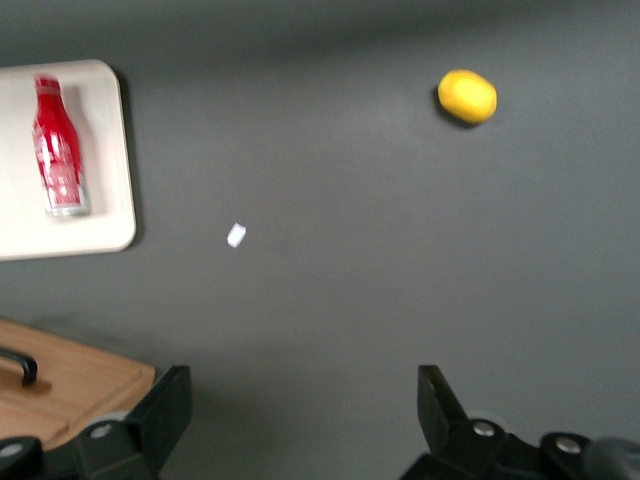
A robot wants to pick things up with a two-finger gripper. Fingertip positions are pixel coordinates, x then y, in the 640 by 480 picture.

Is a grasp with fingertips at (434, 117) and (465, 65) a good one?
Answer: Yes

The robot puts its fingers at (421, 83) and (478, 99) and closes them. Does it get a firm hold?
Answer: No

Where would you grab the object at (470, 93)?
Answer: [[453, 125], [475, 72]]

